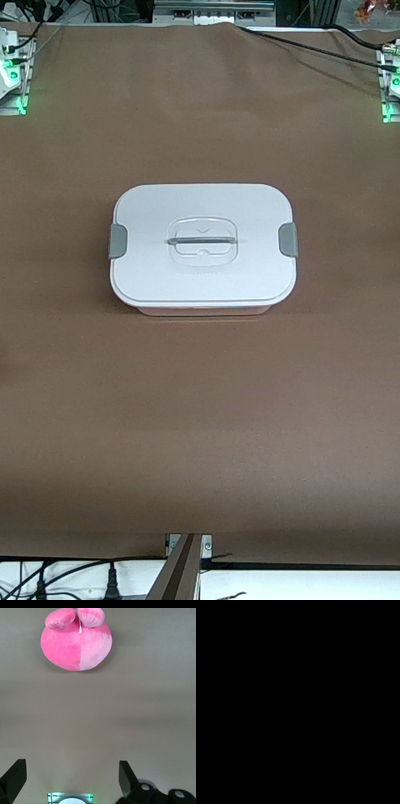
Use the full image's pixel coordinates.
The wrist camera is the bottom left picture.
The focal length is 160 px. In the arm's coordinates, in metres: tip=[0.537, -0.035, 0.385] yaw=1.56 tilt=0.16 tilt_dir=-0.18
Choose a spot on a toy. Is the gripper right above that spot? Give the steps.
Toy: pixel (75, 643)
Where the gripper would land: (83, 692)
Offset right in the picture: about -0.014 m
Offset up in the picture: about 0.144 m
Picture right, in the arm's axes = (cos(yaw), sin(yaw)) = (cos(1.56), sin(1.56)) = (0.011, 1.000)
Picture up, in the arm's axes = (-sin(yaw), cos(yaw)) = (-1.000, 0.011)
Move = offset right * picture right + offset up * picture up = -0.014 * (0.011, 1.000) + 0.144 * (-1.000, 0.011) = (-0.144, -0.012) m
Target = tip + move = (0.537, -0.035) + (-0.144, -0.012) = (0.393, -0.047) m
Distance to move = sqrt((-0.144)^2 + (-0.012)^2) = 0.144 m
Lined up (within 0.02 m)? 0.144 >= 0.02, so no
